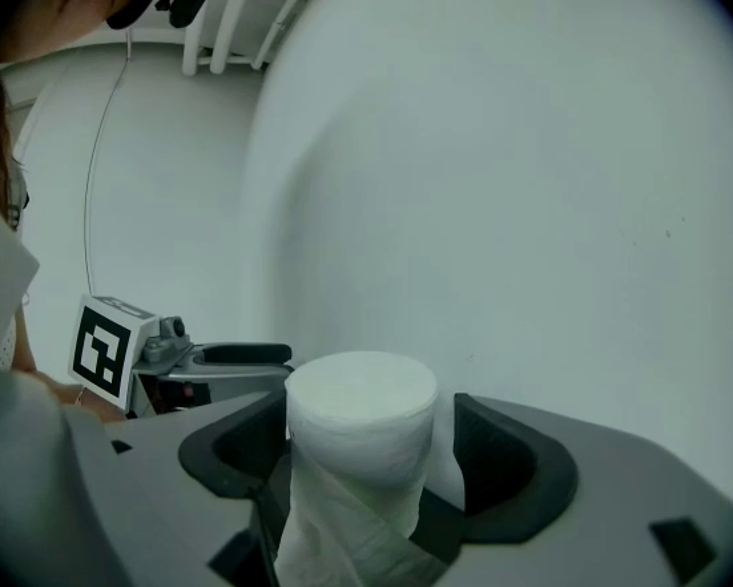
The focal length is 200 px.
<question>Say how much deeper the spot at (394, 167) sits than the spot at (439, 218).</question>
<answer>0.021 metres.</answer>
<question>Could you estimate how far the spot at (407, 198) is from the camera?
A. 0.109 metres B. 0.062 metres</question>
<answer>A</answer>
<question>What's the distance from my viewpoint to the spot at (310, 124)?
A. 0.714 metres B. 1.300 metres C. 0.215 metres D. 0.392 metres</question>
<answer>C</answer>
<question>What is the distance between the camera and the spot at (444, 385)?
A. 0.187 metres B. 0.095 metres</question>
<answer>B</answer>
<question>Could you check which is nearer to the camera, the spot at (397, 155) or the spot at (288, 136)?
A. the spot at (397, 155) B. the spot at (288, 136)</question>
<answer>A</answer>
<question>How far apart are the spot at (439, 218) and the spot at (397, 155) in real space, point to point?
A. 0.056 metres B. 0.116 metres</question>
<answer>A</answer>
